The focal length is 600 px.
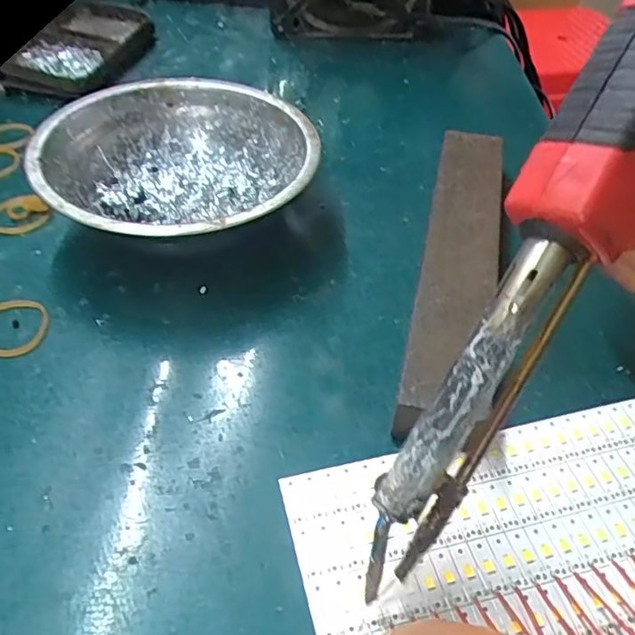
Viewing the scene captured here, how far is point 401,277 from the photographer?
274 mm

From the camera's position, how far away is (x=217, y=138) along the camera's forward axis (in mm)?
324

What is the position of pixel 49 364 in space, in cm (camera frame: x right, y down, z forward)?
(-10.4, 1.8, 23.2)

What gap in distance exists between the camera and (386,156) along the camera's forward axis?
348 mm

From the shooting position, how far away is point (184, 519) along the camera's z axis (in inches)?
7.51

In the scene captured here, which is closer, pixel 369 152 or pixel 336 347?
pixel 336 347

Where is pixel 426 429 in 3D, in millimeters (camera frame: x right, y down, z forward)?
(29, 29, 159)

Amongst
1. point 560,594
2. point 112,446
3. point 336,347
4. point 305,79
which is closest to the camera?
point 560,594

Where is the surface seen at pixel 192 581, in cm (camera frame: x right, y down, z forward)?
(-3.7, 7.8, 17.7)

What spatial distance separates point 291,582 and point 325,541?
0.052ft

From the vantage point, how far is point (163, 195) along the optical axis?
0.27 metres

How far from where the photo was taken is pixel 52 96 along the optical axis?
0.38 m

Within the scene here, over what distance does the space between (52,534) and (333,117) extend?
28.1 cm

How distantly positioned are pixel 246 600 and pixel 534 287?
120 mm

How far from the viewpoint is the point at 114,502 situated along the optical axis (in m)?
0.19

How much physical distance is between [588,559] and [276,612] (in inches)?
3.78

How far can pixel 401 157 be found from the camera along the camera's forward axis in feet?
1.13

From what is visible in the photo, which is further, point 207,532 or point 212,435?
point 212,435

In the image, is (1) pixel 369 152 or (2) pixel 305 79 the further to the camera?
(2) pixel 305 79

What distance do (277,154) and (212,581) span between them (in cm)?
20.7

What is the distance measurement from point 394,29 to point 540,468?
1.194 feet

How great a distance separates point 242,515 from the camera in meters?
0.19

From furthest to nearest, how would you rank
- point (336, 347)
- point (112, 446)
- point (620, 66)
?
point (336, 347)
point (112, 446)
point (620, 66)
